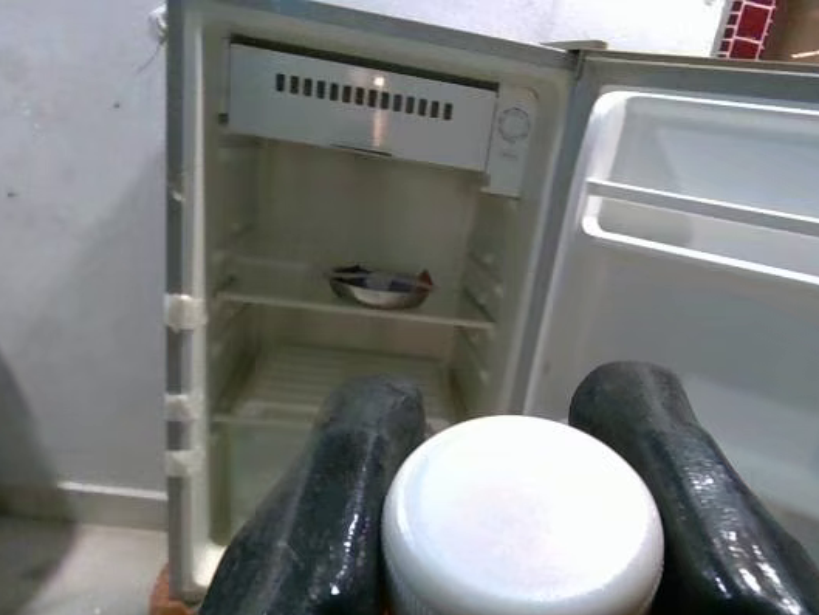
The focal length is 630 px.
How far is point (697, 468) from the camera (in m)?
0.068
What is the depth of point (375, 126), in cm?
77.0
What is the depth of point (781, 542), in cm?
6.1
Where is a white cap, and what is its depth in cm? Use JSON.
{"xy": [520, 566], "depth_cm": 6.0}
